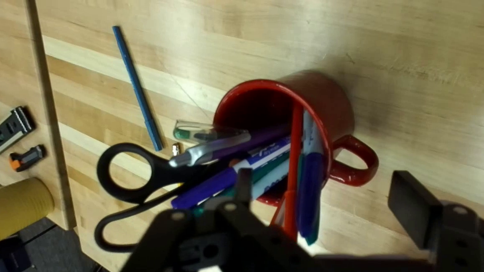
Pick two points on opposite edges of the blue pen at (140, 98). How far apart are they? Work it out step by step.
True span ≈ 14.9 cm
Opposite edges: (113, 26), (160, 150)
Span in the image = sqrt((160 - 113)^2 + (150 - 26)^2) = 133 px
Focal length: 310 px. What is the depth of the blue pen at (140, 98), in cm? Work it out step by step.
Distance = focal length * true span / span in the image = 310 * 14.9 / 133 = 34.7 cm
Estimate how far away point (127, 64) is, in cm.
35.4
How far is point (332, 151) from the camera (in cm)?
18.8
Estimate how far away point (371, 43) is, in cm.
22.8
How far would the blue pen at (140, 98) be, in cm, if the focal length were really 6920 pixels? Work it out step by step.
Distance = focal length * true span / span in the image = 6920 * 14.9 / 133 = 775.2 cm
